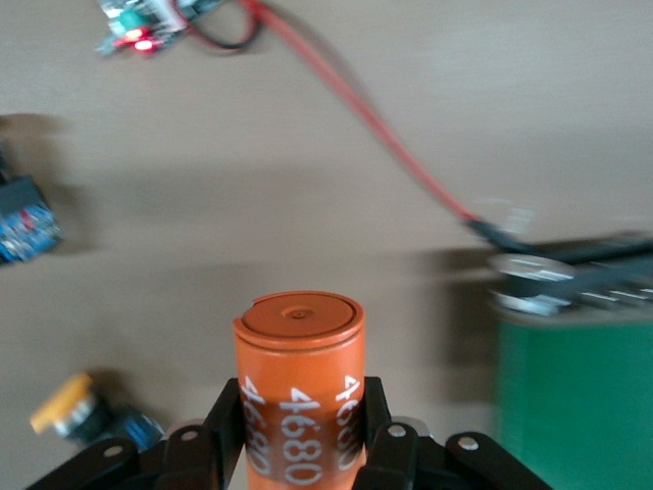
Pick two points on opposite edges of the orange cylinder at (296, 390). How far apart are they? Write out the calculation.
Physical span ≈ 4.0 cm
Edges: (241, 390), (363, 390)
Span in the image = 363 − 241 = 122 px
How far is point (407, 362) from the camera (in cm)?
26.6
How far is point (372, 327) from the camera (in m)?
0.26
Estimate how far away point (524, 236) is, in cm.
24.0
